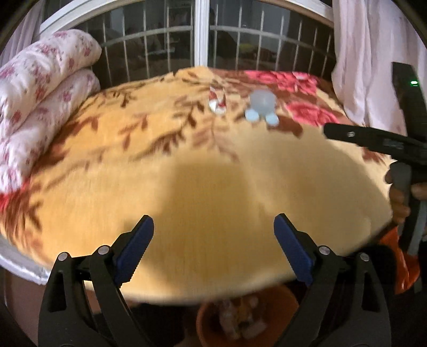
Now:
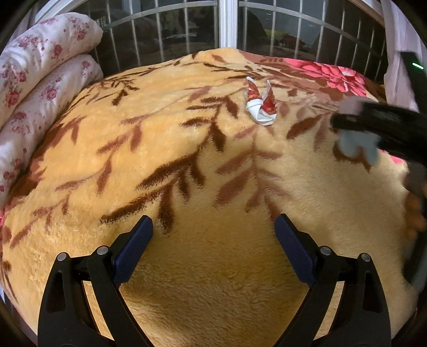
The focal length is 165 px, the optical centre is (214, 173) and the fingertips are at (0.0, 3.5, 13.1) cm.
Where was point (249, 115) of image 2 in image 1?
[210, 110]
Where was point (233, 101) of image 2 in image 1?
[202, 103]
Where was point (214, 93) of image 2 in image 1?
[190, 99]
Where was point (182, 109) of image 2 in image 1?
[170, 109]
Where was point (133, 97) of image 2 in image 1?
[135, 102]
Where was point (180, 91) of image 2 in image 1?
[167, 98]
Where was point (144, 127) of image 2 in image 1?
[149, 118]
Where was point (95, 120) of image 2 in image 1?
[111, 116]
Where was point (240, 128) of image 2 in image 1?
[205, 118]
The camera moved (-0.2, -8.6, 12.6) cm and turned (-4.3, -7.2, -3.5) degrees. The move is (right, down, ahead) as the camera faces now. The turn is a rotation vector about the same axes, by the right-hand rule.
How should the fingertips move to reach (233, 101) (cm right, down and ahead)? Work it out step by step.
In image 1: (202, 103)
Lens distortion: too large to triangulate
Estimated depth ≈ 22.7 cm
Right of the camera ≈ 2.8 cm
Down from the camera ≈ -10.8 cm
Offset = (right, down, depth) - fingertips = (2.8, -10.8, 22.7) - (0.0, 3.5, 13.1) = (2.8, -14.3, 9.6) cm
Between the fingers? no
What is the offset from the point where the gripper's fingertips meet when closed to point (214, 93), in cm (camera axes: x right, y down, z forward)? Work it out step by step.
In image 1: (190, 99)
Lens distortion: small
Without the rotation = (190, 99) rotated by (4.3, 7.2, 3.5) degrees = (215, 84)
Parallax in y = 84 - 93 = -9 px, too small to triangulate
Estimated depth ≈ 24.3 cm
Right of the camera ≈ 0.0 cm
Down from the camera ≈ -13.0 cm
Offset = (right, down, depth) - fingertips = (0.0, -13.0, 24.3) - (0.0, 3.5, 13.1) = (0.0, -16.5, 11.2) cm
Between the fingers? no
